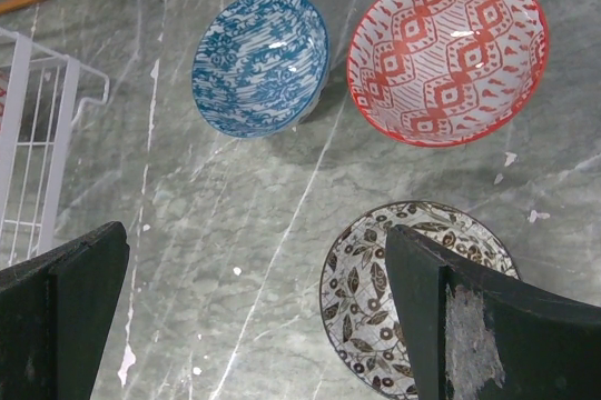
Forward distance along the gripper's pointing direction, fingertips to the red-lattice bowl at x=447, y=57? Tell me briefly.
18.5 cm forward.
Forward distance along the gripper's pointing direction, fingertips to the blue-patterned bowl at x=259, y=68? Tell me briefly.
23.6 cm forward.
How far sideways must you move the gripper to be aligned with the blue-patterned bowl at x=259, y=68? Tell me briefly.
Probably 0.8 cm to the left.
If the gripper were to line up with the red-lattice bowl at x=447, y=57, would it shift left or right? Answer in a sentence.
I'd say right.
